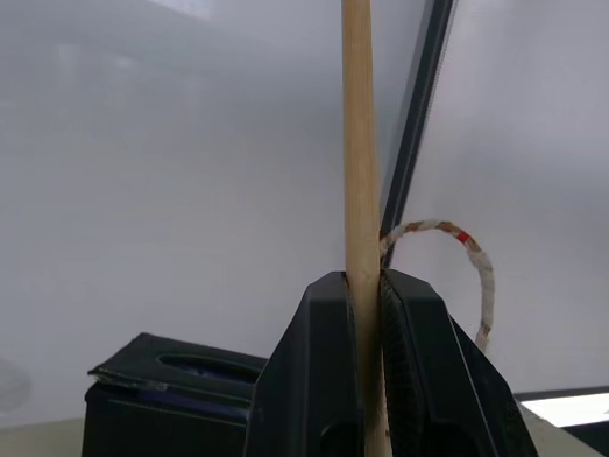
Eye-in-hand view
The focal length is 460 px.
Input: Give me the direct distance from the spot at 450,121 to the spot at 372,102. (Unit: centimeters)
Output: 79.2 centimeters.
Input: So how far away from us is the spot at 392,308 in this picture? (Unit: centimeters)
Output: 7.7 centimeters.
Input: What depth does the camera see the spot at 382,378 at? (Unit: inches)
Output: 3.4 inches.
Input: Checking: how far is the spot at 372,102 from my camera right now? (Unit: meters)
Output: 0.102 meters.
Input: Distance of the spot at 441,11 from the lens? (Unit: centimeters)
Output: 79.7 centimeters.
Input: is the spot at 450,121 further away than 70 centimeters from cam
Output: Yes.
